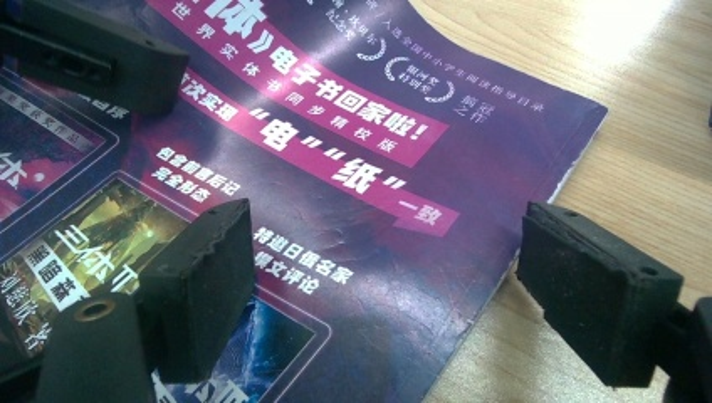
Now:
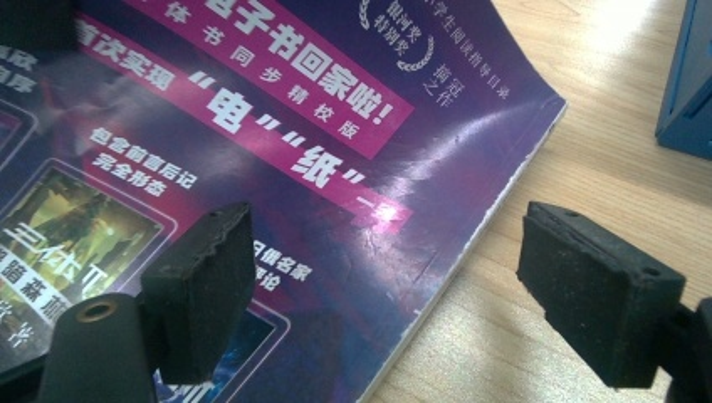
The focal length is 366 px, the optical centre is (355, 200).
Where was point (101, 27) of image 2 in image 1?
moved
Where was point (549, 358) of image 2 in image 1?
hidden
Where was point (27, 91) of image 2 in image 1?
moved
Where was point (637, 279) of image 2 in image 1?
on the gripper
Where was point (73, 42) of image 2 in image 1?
moved
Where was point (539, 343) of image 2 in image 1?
hidden
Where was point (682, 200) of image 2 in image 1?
out of view
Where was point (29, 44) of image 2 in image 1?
moved
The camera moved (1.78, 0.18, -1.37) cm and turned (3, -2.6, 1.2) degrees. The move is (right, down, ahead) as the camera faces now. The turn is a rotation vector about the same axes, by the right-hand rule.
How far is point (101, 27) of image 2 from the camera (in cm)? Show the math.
In image 1: it moved, so can't triangulate
Depth ≈ 9.6 cm
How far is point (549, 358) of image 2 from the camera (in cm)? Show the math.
In image 1: hidden, so can't triangulate
Depth ≈ 10.3 cm
